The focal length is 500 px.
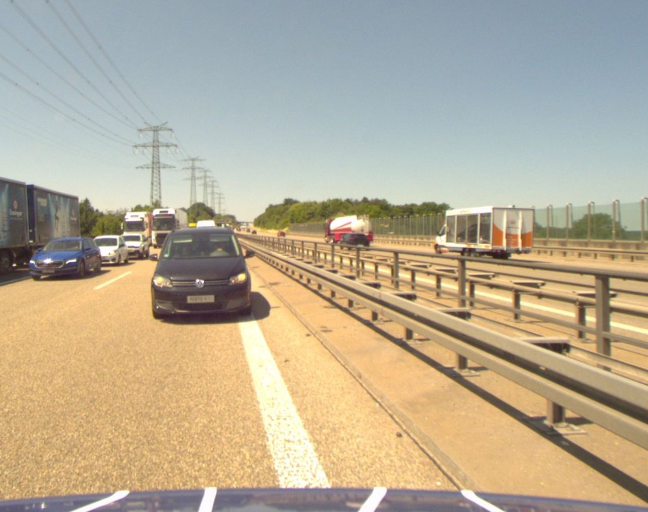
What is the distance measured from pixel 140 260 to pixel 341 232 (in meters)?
38.7

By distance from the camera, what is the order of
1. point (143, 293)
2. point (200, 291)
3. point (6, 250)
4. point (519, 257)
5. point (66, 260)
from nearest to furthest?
point (200, 291) → point (143, 293) → point (66, 260) → point (6, 250) → point (519, 257)

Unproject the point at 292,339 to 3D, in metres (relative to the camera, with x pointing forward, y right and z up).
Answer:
(7.67, -0.57, -1.25)

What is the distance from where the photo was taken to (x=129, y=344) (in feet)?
23.1

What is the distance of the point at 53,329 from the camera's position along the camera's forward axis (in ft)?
26.3

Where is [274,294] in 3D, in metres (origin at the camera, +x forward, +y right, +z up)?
(12.33, -1.35, -0.95)

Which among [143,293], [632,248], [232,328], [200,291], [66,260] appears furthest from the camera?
[632,248]

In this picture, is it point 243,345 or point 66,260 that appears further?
point 66,260

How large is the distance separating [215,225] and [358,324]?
3998cm

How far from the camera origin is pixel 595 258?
116 ft

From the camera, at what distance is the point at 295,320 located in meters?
9.08

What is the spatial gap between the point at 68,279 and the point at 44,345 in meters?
11.1

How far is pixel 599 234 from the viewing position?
36.1m

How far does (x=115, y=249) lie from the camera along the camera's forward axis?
72.3 feet

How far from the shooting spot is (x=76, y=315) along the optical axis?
369 inches

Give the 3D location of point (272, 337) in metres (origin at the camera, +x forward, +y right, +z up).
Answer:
(7.77, -0.89, -1.25)

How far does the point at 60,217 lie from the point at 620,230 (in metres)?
32.6

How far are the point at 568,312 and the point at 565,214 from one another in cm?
2308

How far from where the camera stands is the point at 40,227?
839 inches

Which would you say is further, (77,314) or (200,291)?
(77,314)

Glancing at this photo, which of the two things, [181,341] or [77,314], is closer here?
[181,341]

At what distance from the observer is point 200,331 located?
8.04 meters

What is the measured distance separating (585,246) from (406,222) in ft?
103
